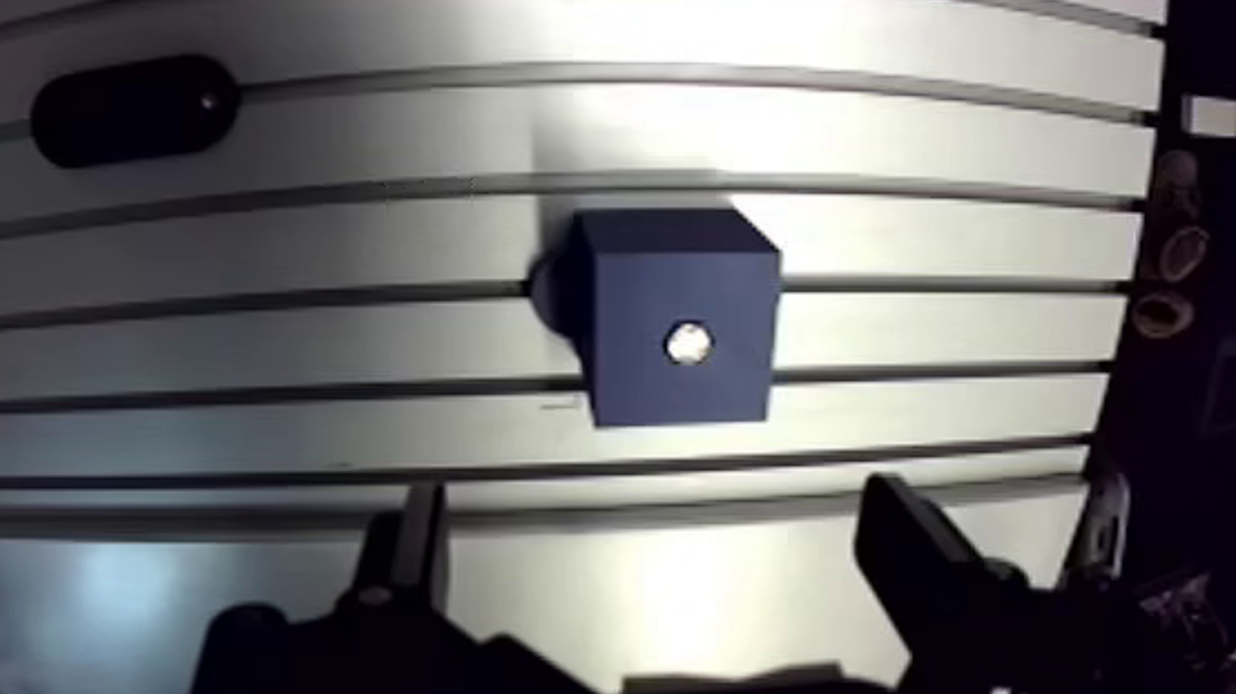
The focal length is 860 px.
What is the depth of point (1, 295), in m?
0.39
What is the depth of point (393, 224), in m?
0.38
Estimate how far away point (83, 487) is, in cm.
44.6
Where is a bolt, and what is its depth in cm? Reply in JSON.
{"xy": [690, 342], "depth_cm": 33.3}
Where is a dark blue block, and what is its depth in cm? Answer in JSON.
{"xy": [636, 275], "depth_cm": 32.2}
